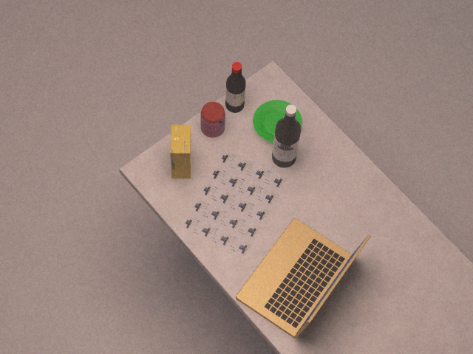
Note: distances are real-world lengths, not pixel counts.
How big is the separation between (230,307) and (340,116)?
0.905m

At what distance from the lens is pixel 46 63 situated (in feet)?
14.025

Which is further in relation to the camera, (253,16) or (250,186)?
(253,16)

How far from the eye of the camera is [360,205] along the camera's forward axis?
3.246 metres

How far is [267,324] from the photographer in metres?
3.073

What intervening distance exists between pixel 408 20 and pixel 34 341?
1990 mm

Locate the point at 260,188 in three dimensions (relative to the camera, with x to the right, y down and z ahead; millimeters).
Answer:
(73, 35, 3261)

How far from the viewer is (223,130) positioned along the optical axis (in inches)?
130.92

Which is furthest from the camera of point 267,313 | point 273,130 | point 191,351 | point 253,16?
point 253,16

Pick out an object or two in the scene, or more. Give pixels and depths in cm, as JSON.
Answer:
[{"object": "jar", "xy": [212, 119], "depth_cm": 324.0}, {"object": "box", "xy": [180, 151], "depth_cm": 311.5}]

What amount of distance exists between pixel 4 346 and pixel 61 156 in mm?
767

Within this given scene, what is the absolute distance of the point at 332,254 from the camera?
3159 millimetres

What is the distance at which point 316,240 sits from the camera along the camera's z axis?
125.10 inches

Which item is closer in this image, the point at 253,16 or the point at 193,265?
the point at 193,265

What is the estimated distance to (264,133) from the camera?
3.333 m

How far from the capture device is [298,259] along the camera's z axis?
3.149 m

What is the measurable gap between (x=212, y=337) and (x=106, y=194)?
2.257 feet

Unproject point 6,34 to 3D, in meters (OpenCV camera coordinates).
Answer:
(-0.933, -0.580, 4.329)
